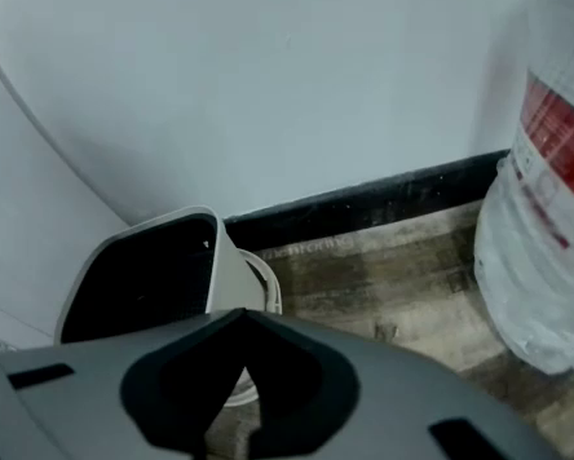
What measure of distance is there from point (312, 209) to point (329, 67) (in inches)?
7.59

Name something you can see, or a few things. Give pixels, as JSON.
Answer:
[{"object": "container", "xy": [150, 275]}]

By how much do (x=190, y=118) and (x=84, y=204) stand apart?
0.247 metres

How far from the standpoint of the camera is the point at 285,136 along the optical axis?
0.679ft

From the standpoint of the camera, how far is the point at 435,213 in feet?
1.007

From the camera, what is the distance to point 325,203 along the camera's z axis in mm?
292

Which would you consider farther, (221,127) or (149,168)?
(149,168)

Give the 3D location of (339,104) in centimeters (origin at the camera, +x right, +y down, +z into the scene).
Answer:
(5.8, -12.8, 18.0)

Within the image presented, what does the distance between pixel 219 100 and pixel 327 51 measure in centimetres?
11.6

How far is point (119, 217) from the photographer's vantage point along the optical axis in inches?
11.43

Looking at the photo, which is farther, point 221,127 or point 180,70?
point 221,127

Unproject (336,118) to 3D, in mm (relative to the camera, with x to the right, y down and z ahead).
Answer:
(56, -118, 192)

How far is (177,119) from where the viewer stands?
177mm

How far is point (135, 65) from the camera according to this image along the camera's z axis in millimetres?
120

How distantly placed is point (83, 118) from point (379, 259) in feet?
1.522

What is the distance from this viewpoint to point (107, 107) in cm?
14.6

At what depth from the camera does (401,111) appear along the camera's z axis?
0.186m

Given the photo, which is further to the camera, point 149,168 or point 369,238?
point 369,238
